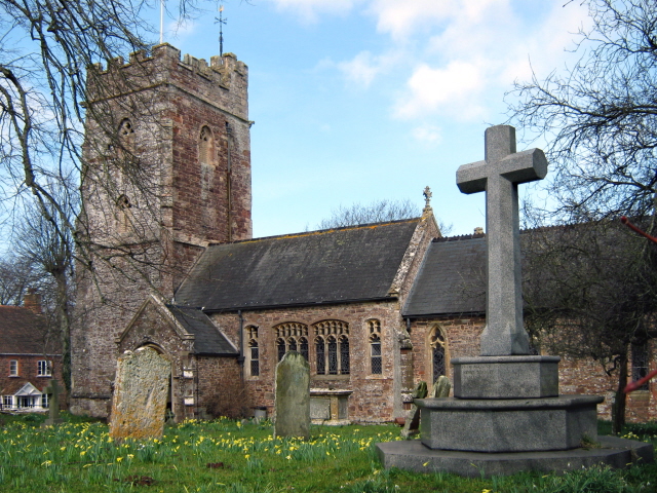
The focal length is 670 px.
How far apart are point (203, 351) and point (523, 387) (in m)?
16.4

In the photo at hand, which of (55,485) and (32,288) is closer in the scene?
(55,485)

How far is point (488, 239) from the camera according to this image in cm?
789

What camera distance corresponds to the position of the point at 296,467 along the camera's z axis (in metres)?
7.87

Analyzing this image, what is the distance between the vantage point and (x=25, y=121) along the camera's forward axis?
7184mm

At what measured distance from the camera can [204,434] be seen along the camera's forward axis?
13258 mm

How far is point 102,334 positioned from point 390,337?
40.6 feet

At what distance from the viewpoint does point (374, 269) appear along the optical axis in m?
22.7

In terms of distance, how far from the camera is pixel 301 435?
38.1 feet

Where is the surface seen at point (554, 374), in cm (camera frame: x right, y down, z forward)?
(247, 140, 734)

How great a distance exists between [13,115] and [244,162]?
2355cm

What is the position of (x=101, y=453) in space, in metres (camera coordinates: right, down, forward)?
(-3.01, 2.73, 8.89)

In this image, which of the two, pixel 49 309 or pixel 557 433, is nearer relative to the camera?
pixel 557 433

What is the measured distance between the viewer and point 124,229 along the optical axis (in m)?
27.8

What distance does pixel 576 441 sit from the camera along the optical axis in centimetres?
693

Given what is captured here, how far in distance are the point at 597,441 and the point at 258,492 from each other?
12.0 feet

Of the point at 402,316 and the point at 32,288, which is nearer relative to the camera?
the point at 402,316

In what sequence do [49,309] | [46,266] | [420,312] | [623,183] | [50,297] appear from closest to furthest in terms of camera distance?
[623,183], [420,312], [46,266], [50,297], [49,309]

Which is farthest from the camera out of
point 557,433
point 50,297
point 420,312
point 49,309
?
point 49,309

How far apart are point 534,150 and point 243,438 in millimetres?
7681

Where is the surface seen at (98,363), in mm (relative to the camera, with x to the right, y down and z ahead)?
(-9179, 4640, 26781)

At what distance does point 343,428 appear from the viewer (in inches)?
722

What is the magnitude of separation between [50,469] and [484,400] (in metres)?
4.81
